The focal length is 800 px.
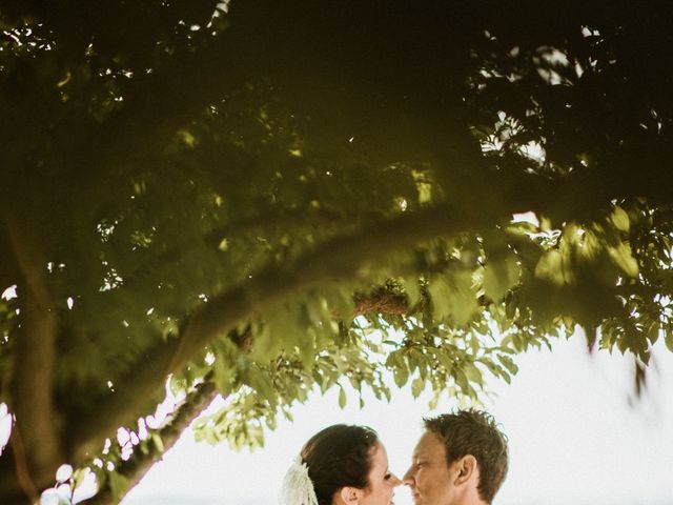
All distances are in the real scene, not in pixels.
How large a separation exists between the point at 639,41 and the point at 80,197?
152 cm

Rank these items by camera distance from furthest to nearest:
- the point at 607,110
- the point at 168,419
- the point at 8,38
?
the point at 168,419
the point at 8,38
the point at 607,110

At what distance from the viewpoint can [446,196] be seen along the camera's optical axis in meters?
2.04

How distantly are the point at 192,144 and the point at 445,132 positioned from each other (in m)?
1.09

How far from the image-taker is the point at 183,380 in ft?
14.9

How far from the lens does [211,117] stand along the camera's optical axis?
105 inches

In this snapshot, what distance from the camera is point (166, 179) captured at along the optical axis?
8.33 ft

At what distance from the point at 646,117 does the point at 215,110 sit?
4.59 ft

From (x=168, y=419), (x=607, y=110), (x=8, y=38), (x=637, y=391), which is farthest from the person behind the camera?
(x=168, y=419)

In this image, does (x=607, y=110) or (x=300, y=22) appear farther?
(x=607, y=110)

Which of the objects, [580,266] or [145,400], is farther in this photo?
[145,400]

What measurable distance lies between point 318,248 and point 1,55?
1.31 meters

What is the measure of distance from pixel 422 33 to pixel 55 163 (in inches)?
42.5

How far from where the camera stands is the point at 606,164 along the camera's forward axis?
6.77ft

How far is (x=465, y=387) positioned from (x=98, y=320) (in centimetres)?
335

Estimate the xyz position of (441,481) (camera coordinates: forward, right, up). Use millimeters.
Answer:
(4410, 579, -1266)

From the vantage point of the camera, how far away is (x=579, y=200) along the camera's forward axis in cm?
209

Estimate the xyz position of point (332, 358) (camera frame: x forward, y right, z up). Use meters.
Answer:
(5.74, -0.03, -0.76)

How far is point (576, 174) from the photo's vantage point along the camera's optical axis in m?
2.13

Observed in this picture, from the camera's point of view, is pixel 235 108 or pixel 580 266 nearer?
pixel 580 266

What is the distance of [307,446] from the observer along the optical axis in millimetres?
4539

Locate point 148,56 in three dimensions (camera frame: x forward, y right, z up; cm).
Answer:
(229, -54, 56)

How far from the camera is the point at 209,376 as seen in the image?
5113 millimetres
